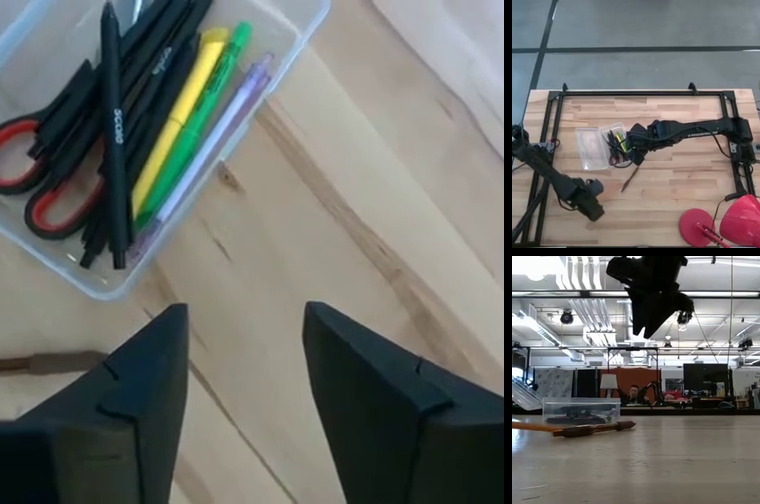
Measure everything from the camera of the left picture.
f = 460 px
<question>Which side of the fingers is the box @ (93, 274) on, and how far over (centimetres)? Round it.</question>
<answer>Left: 8 centimetres</answer>
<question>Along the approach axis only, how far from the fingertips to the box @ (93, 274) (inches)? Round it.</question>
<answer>6 inches</answer>
